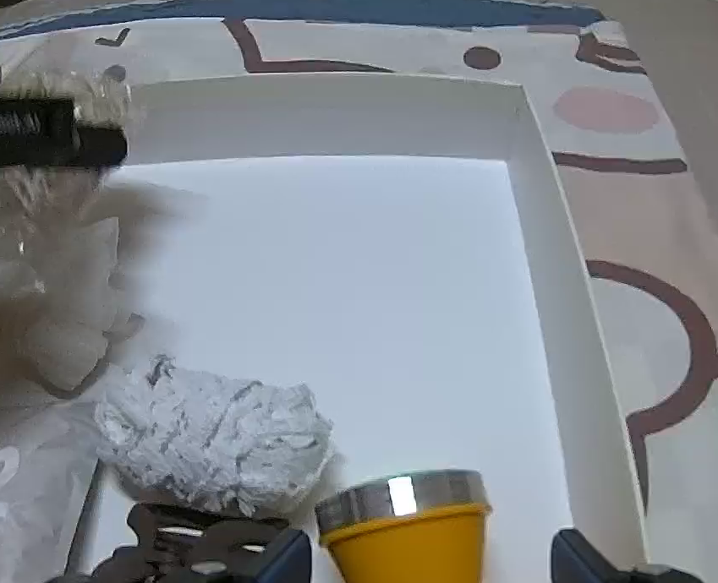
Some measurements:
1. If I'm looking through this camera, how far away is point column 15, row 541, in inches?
~7.3 in
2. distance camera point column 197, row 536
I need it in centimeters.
~17.2 cm
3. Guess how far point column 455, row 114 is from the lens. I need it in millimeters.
~324 mm
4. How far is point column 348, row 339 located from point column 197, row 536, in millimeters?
~114 mm
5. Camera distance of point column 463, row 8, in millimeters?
~467 mm
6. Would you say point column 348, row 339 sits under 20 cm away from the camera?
nope
